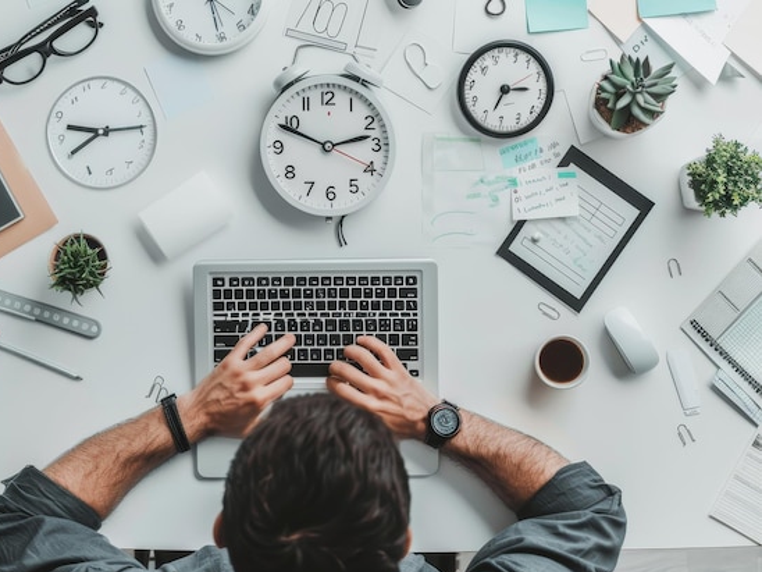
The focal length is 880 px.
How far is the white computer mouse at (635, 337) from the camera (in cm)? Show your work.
Edge pixels: (613, 309), (650, 370)
Actual size ≈ 11.7 cm
Size in pixels = √((650 - 613)² + (370 - 309)²) = 71 px
Distance = focal length · actual size / size in pixels = 880 · 11.7 / 71 = 145.0 cm
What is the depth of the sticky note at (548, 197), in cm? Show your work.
Edge pixels: (510, 195), (578, 195)
Actual size ≈ 11.2 cm
Size in pixels = 578 - 510 = 68 px
Distance = focal length · actual size / size in pixels = 880 · 11.2 / 68 = 144.9 cm
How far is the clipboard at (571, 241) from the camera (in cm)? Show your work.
Edge pixels: (613, 174), (536, 283)
Actual size ≈ 22.4 cm
Size in pixels = √((613 - 536)² + (283 - 174)²) = 133 px
Distance = focal length · actual size / size in pixels = 880 · 22.4 / 133 = 148.2 cm
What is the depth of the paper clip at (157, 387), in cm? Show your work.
Edge pixels: (161, 375), (149, 399)
Actual size ≈ 4.5 cm
Size in pixels = √((161 - 149)² + (399 - 375)²) = 27 px
Distance = focal length · actual size / size in pixels = 880 · 4.5 / 27 = 146.7 cm
